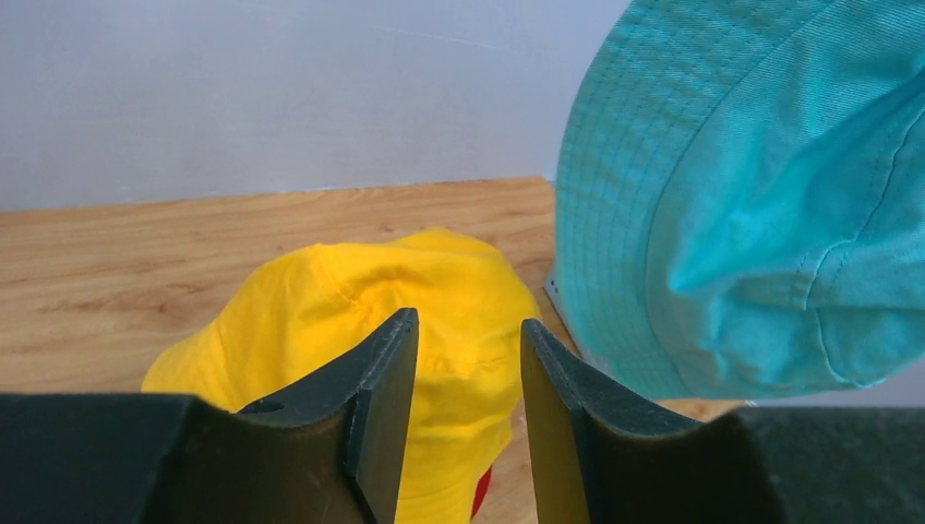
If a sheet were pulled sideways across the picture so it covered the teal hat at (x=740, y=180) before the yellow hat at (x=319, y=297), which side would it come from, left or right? right
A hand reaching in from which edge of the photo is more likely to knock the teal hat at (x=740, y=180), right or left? right
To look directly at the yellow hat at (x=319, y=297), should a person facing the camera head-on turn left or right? right
